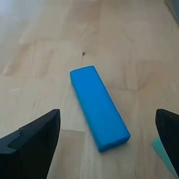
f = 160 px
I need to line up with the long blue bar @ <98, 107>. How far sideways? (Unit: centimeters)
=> left: 0.5cm
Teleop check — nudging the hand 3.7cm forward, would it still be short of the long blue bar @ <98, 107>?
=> no
